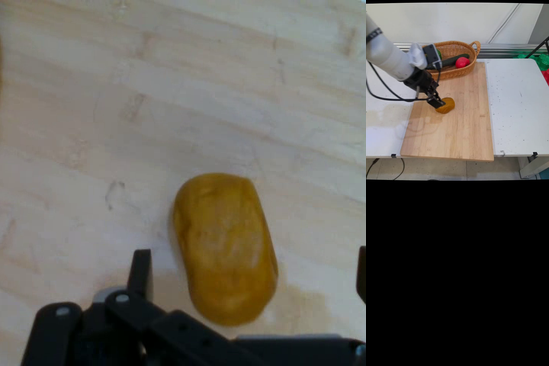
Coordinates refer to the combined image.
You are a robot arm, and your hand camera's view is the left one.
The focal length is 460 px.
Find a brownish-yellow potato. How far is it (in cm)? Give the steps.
Position in the image: (226, 245)
Endpoints: (206, 174), (245, 323)
Size in the image = sqrt((245 - 206)**2 + (323 - 174)**2) = 154 px
Actual size ~ 9.2 cm
Depth = focal length * actual size / size in the image = 460 * 9.2 / 154 = 27.5 cm
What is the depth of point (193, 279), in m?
0.27
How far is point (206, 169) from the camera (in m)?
0.33
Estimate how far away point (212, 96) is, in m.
0.34
